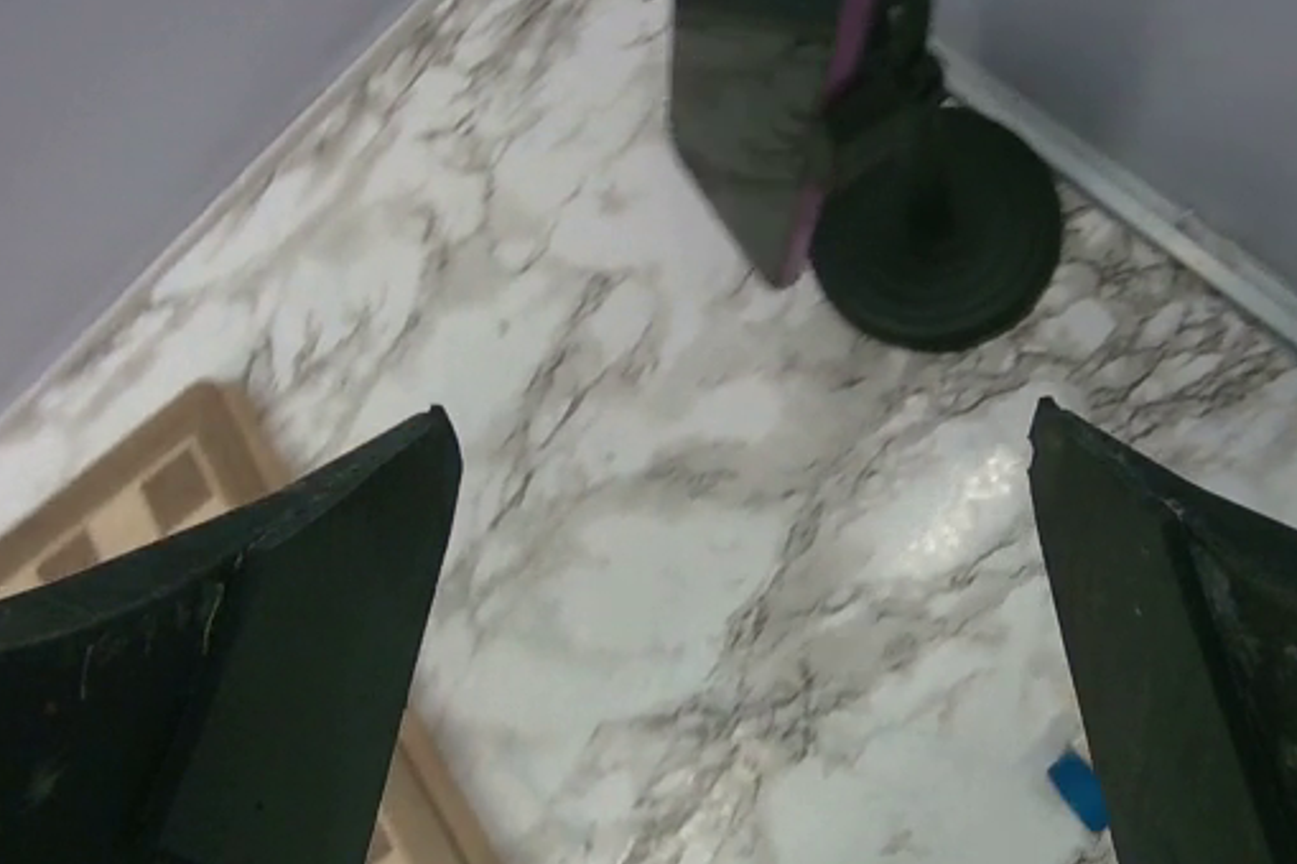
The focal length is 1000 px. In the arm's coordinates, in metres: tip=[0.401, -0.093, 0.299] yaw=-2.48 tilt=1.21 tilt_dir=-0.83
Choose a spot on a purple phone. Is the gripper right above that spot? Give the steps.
Purple phone: pixel (770, 14)
Spot straight below the gripper: (916, 569)
Offset right in the image ~ -0.007 m
Offset up in the image ~ 0.112 m
Image right, in the arm's axes = (cos(yaw), sin(yaw)) = (cos(-2.48), sin(-2.48)) = (-0.789, -0.614)
Image up, in the arm's axes = (-sin(yaw), cos(yaw)) = (0.614, -0.789)
Move = offset right * image right + offset up * image up = -0.007 * (-0.789, -0.614) + 0.112 * (0.614, -0.789) = (0.074, -0.084) m
New position = tip + move = (0.401, -0.093) + (0.074, -0.084) = (0.475, -0.177) m
Length of the move = sqrt(0.074**2 + (-0.084)**2) = 0.112 m
Lined up (within 0.02 m)? 0.112 >= 0.02, so no
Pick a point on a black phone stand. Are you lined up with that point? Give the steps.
Black phone stand: pixel (936, 248)
Spot straight below the gripper: (916, 569)
Offset right in the image ~ 0.018 m
Offset up in the image ~ 0.133 m
Image right, in the arm's axes = (cos(yaw), sin(yaw)) = (cos(-2.48), sin(-2.48)) = (-0.789, -0.614)
Image up, in the arm's axes = (-sin(yaw), cos(yaw)) = (0.614, -0.789)
Move = offset right * image right + offset up * image up = 0.018 * (-0.789, -0.614) + 0.133 * (0.614, -0.789) = (0.067, -0.116) m
New position = tip + move = (0.401, -0.093) + (0.067, -0.116) = (0.468, -0.209) m
Length of the move = sqrt(0.067**2 + (-0.116)**2) = 0.134 m
Lined up (within 0.02 m)? 0.134 >= 0.02, so no
